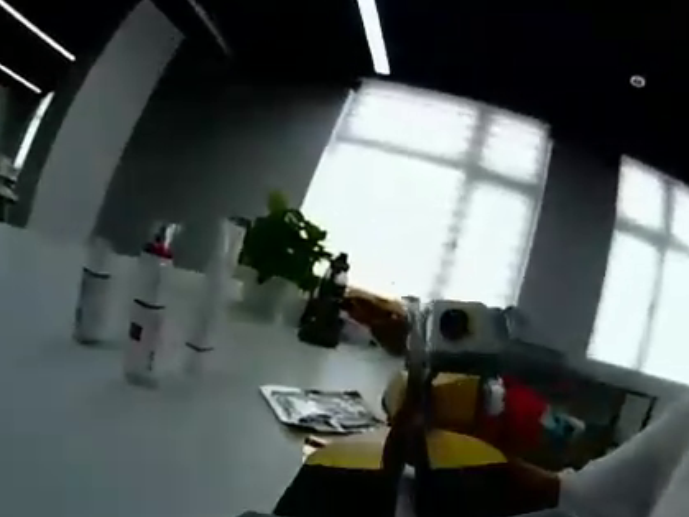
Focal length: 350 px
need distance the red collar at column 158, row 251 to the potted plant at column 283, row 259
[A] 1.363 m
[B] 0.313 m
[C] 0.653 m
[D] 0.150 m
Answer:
[C]
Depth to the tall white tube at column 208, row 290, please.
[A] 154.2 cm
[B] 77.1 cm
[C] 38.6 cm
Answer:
[C]
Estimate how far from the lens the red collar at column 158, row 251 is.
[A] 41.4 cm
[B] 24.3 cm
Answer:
[A]
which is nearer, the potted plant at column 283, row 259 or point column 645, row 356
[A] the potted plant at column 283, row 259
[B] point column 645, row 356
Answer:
[A]
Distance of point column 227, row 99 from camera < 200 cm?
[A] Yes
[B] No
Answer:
[B]
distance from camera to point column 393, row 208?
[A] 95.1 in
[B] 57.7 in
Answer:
[A]
